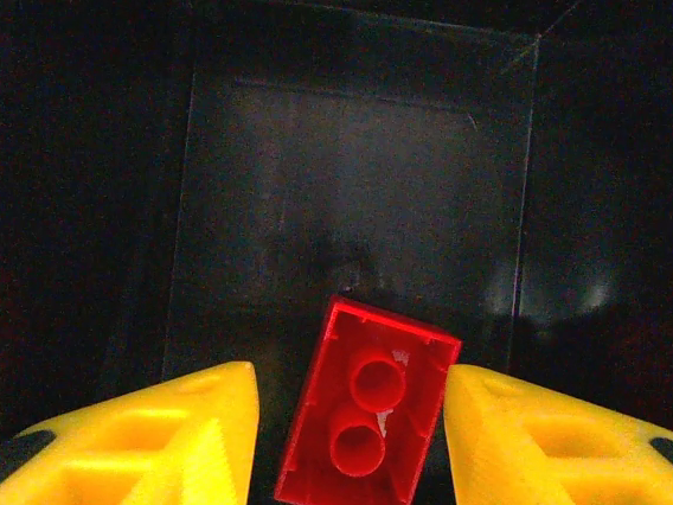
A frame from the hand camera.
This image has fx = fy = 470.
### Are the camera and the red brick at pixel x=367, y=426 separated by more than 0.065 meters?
Yep

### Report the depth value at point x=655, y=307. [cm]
8 centimeters

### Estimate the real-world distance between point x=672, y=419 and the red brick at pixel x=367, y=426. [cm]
6 centimeters

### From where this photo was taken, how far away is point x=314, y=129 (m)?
0.13 meters

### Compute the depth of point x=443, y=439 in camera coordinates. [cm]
13 centimeters

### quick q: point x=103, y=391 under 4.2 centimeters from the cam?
Nope

